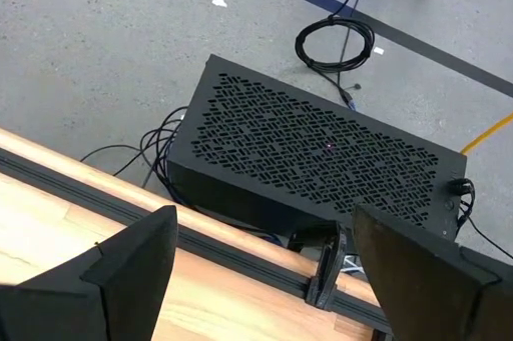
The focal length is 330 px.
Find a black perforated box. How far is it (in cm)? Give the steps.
Pixel: (282, 157)
Opposite edges: (182, 121), (454, 229)
Apparent size = sqrt((454 - 182)^2 + (229 - 121)^2) = 293 px
Real size: about 59.6 cm
Distance from the camera = focal length * real size / apparent size = 330 * 59.6 / 293 = 67.1 cm
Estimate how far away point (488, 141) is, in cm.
144.9
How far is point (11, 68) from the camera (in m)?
1.20
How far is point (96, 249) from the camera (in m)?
0.07
